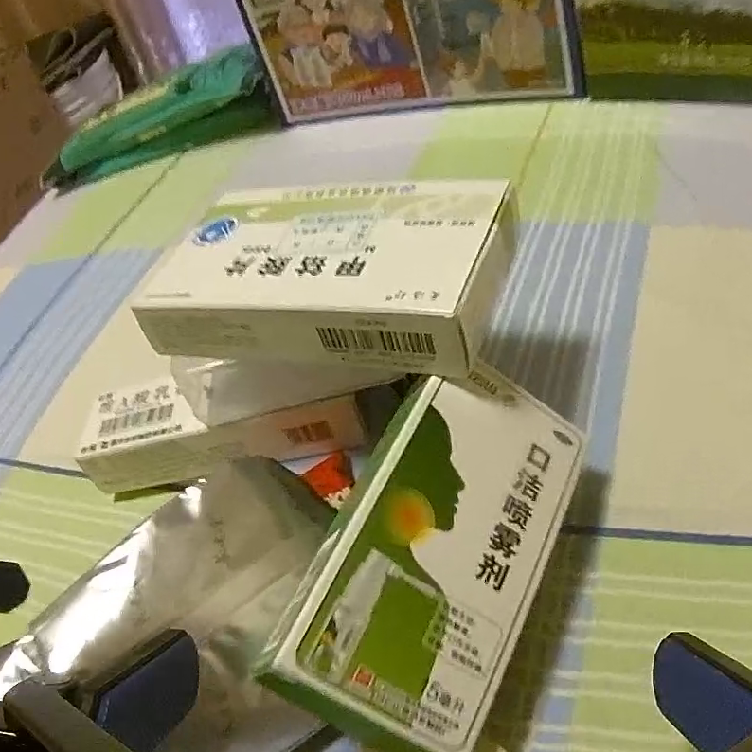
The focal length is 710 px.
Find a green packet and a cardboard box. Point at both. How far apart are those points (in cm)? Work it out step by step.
Green packet: at (398, 635), depth: about 17.3 cm
Cardboard box: at (377, 276), depth: about 20.7 cm
Gap in the image plane: about 9.9 cm
Depth gap = 20.7 - 17.3 = 3.4 cm
Total distance = sqrt(gap in the image plane^2 + depth gap^2) = sqrt(9.9^2 + 3.4^2) = 10.5 cm
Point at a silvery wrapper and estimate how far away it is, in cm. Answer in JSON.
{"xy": [224, 554], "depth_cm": 19.4}
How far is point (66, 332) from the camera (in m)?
0.385
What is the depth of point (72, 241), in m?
0.460
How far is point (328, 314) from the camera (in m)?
0.205
